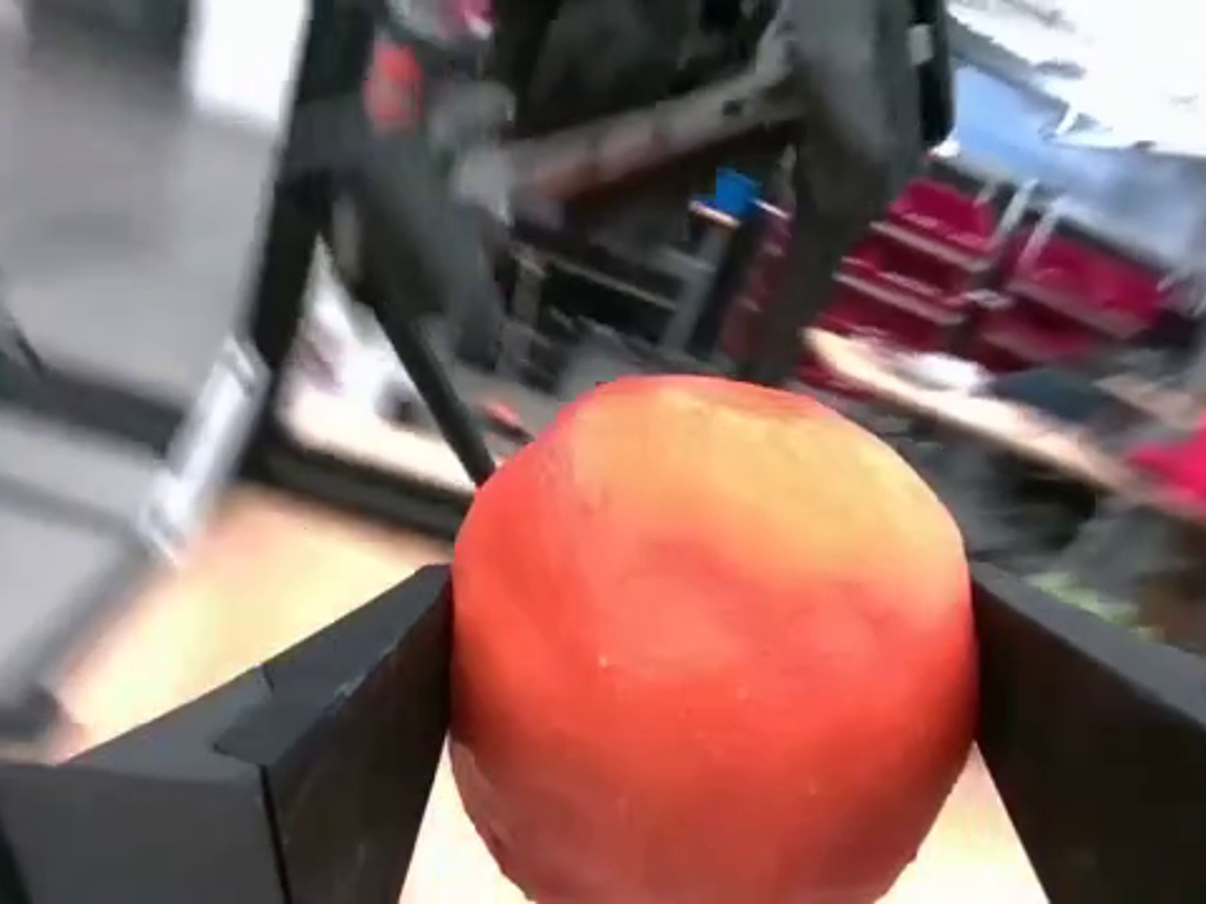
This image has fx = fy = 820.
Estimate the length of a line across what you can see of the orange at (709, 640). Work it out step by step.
True size ~ 5.9 cm
Opposite edges: (456, 640), (973, 640)
Size in pixels = 973 - 456 = 517 px
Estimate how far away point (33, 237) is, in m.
2.809
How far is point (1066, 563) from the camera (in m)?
3.127
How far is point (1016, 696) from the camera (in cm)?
8.7
